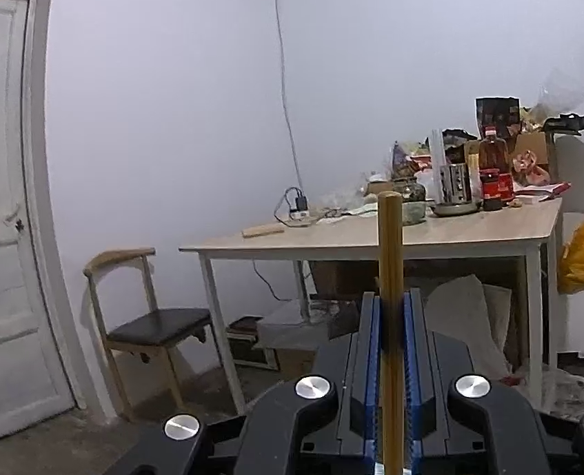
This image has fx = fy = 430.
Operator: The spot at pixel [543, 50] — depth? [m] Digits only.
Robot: 1.71
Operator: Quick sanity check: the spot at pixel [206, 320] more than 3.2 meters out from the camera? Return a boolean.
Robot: False
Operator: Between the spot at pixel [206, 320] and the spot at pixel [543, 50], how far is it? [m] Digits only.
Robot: 2.05
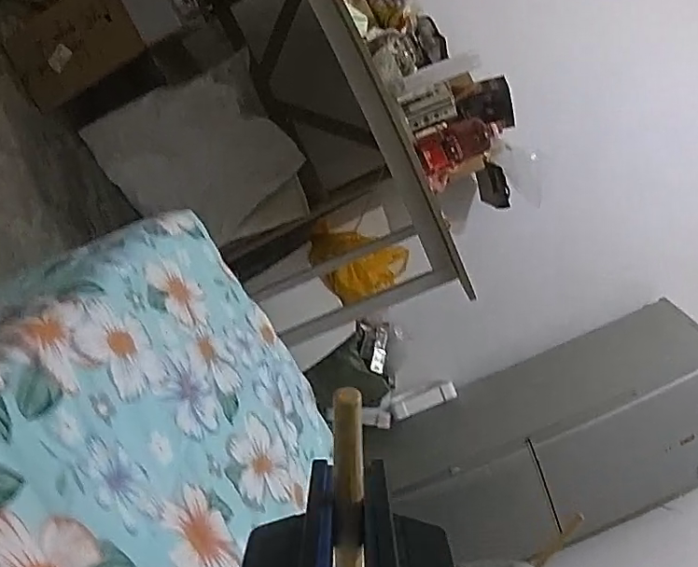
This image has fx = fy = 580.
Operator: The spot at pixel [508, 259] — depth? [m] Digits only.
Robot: 2.41
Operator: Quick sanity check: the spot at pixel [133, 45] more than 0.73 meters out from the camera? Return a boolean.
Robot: True
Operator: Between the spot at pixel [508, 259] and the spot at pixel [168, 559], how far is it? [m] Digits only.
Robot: 2.31
